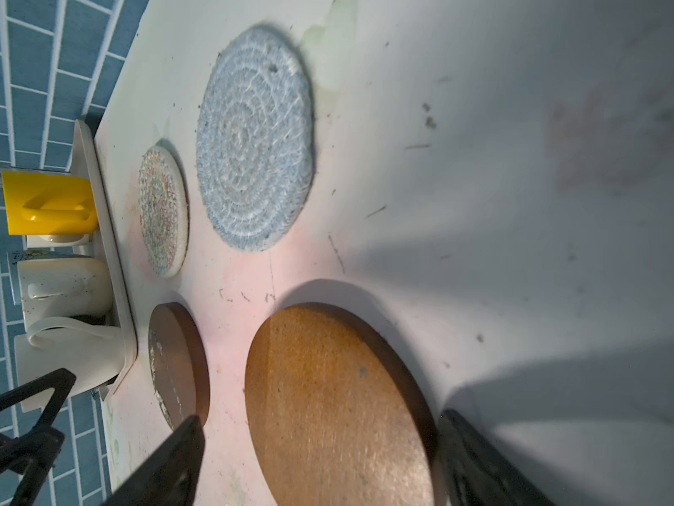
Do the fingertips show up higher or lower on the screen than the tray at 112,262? lower
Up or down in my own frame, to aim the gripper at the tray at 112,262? down
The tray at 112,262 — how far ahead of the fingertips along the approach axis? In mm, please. 277 mm
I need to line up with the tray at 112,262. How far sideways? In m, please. left 0.267 m
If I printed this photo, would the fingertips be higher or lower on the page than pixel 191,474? higher
